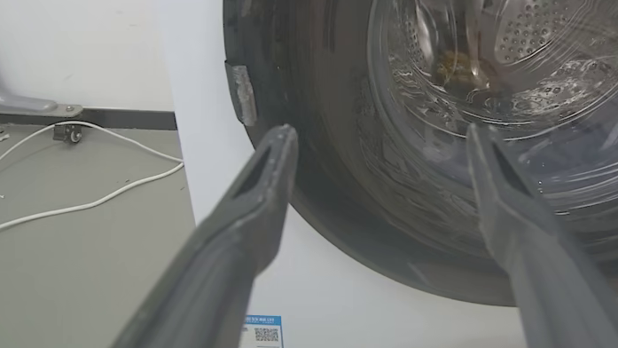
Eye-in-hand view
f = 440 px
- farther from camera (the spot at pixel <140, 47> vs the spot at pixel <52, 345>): The spot at pixel <140, 47>
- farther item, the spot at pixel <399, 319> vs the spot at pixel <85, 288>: The spot at pixel <85, 288>
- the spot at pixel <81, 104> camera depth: 118.9 cm
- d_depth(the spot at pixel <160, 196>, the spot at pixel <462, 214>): 60.2 cm
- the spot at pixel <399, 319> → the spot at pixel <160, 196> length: 63.4 cm
